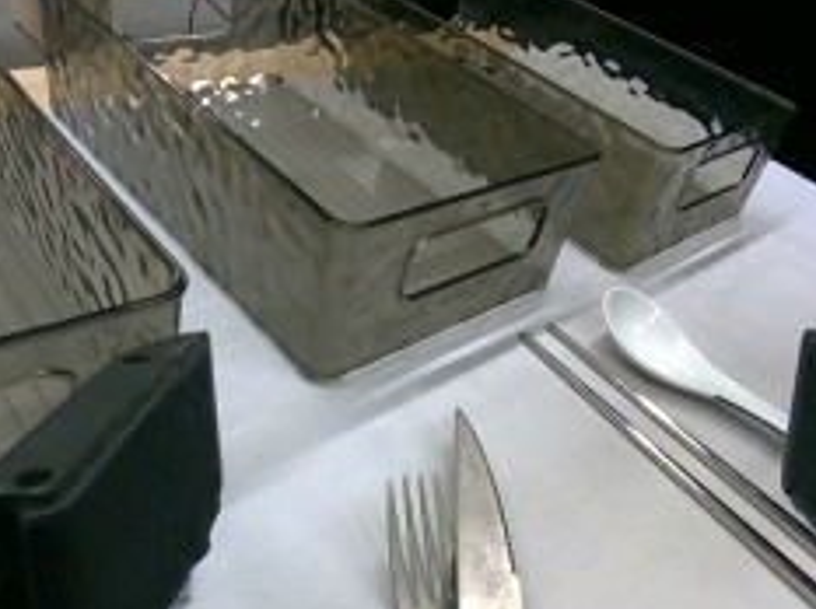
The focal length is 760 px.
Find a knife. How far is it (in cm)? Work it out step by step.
Location: (488, 589)
Edges: (456, 574), (512, 572)
Size in the image = sqrt((512 - 456)^2 + (574 - 572)^2) = 56 px
Physical size ≈ 1.8 cm
Distance from the camera = focal length * physical size / size in the image = 760 * 1.8 / 56 = 24.4 cm
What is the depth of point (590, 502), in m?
0.285
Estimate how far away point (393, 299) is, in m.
0.297
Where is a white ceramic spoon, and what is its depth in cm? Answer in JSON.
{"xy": [653, 344], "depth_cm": 35.0}
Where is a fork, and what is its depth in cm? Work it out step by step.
Location: (422, 526)
Edges: (395, 589), (454, 585)
Size in the image = sqrt((454 - 395)^2 + (589 - 585)^2) = 59 px
Physical size ≈ 1.9 cm
Distance from the camera = focal length * physical size / size in the image = 760 * 1.9 / 59 = 24.5 cm
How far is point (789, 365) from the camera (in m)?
0.384
